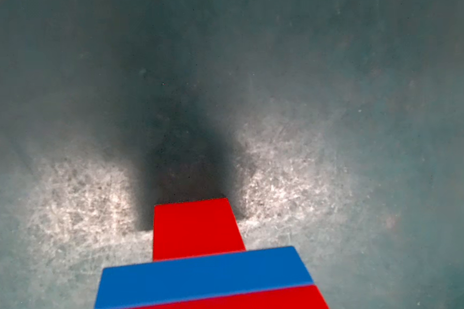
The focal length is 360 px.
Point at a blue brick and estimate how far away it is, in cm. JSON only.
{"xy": [240, 272], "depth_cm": 9.9}
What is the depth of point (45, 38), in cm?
12.2
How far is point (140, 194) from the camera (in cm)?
14.6
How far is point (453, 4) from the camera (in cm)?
13.4
